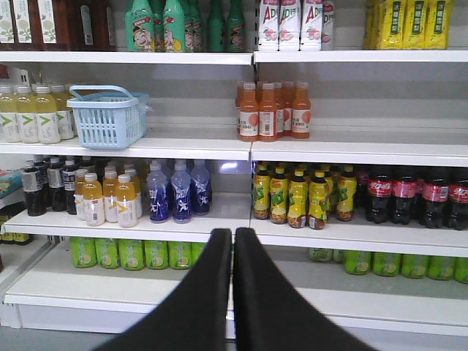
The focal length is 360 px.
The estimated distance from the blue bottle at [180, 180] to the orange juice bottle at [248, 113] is 293 mm.
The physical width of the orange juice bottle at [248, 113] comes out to 56 mm.
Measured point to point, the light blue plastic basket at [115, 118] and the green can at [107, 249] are 471 mm apart.
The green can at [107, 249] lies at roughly 1263 mm from the camera.
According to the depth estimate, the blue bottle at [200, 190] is 1153 mm from the camera.
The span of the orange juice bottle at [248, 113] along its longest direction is 171 mm.
